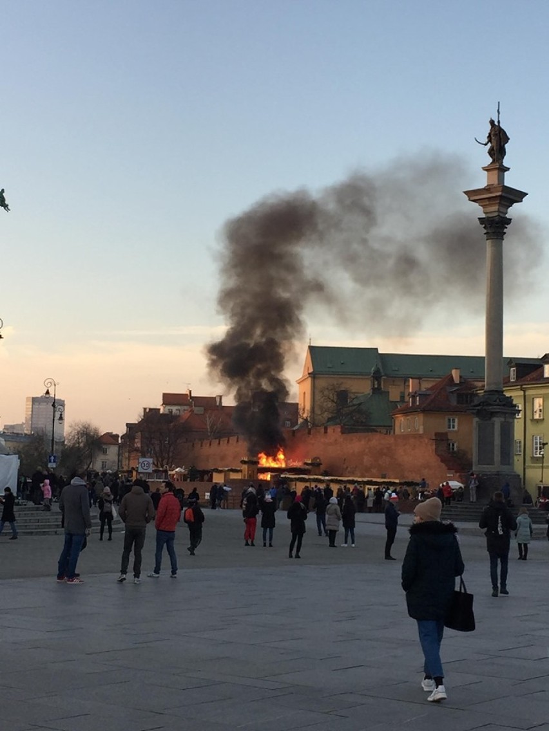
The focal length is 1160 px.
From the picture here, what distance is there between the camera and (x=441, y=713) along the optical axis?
8.48 meters

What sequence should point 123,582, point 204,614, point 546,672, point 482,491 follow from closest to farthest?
point 546,672
point 204,614
point 123,582
point 482,491

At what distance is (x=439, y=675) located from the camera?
29.2 feet

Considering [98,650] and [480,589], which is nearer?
[98,650]

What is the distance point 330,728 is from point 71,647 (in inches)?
171

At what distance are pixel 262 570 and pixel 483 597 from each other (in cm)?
581

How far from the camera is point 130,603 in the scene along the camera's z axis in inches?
616

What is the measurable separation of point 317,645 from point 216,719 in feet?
13.0

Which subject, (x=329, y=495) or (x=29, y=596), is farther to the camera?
(x=329, y=495)

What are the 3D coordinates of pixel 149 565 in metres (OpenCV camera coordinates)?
(-2.50, 4.03, 23.19)

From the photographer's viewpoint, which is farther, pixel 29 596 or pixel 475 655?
pixel 29 596

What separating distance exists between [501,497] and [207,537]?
59.8ft

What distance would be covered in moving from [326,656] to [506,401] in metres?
41.3

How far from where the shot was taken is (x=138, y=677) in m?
9.68

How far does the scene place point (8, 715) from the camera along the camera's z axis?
316 inches

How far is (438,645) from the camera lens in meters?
9.05

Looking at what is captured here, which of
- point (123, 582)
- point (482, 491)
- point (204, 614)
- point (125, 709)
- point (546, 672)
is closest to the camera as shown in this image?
point (125, 709)

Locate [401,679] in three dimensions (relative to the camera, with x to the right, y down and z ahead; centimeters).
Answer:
(110, 270, 995)

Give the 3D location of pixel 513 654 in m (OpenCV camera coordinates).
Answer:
(2.43, 2.93, 11.73)

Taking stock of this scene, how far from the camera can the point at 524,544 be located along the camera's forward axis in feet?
93.9

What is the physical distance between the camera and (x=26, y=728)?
762 centimetres

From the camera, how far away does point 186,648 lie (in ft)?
37.7

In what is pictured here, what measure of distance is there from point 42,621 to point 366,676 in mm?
4851
